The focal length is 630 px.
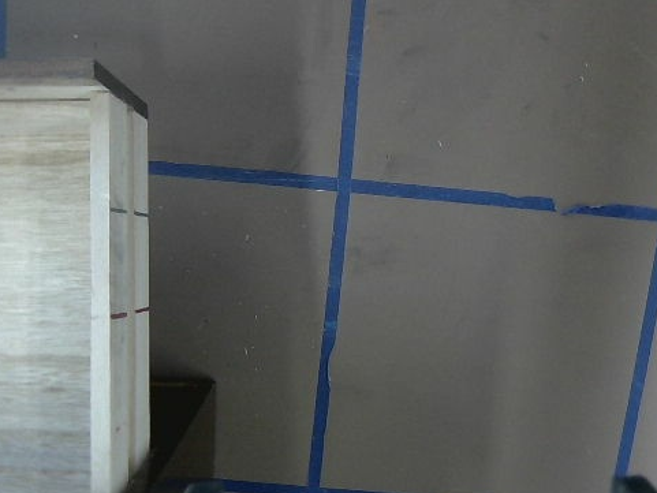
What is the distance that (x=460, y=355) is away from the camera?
47.1 centimetres

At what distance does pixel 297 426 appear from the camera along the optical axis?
483 mm

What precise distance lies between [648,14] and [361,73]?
20.4cm

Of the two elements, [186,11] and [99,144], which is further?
[186,11]

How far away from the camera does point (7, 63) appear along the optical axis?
0.970 ft

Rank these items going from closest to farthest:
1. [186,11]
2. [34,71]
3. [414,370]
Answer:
[34,71], [186,11], [414,370]

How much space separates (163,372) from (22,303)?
0.14m

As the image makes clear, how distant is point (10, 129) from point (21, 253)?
0.07 meters

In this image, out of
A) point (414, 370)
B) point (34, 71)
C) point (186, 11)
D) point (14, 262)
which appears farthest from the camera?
point (414, 370)

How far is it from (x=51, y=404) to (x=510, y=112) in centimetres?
34.7

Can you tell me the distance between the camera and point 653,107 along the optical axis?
44.1cm

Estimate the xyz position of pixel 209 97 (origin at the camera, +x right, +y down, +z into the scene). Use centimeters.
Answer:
(-8.3, -10.4, 45.1)

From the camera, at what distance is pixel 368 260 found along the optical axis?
18.25 inches

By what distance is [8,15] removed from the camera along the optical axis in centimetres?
44.8

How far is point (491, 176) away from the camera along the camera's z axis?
452 mm

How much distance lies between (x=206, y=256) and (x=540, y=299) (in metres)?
0.25

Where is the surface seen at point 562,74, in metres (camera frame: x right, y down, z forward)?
(0.164, -0.121, 0.440)

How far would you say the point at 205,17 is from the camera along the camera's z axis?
0.44 meters

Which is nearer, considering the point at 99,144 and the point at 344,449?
the point at 99,144

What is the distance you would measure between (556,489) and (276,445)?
0.728 ft

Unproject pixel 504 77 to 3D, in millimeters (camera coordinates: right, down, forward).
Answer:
(124, -119, 442)

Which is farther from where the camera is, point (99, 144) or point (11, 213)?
point (11, 213)

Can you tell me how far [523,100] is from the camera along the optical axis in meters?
0.44
